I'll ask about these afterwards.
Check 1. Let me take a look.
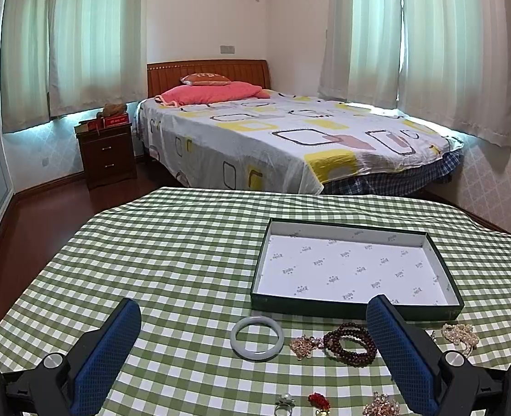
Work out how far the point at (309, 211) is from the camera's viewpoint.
63.2 centimetres

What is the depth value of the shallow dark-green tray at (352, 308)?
34.5 centimetres

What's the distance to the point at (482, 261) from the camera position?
45.4 centimetres

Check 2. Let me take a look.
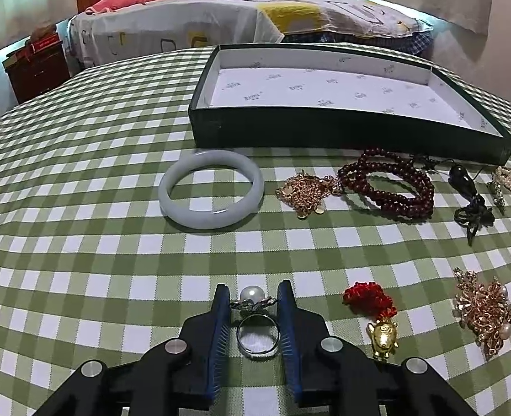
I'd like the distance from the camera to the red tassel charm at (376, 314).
12.0 centimetres

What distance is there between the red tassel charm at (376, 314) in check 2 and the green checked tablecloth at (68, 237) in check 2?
19.0 centimetres

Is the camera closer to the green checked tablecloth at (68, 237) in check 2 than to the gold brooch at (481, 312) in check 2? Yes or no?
no

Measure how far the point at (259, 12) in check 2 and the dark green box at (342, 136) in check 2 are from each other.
49.8 centimetres

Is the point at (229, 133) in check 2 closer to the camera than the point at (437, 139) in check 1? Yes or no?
yes

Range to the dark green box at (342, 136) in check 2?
20.8 centimetres

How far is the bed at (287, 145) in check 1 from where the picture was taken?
88.1 centimetres

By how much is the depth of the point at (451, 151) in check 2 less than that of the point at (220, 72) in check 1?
239.0 centimetres

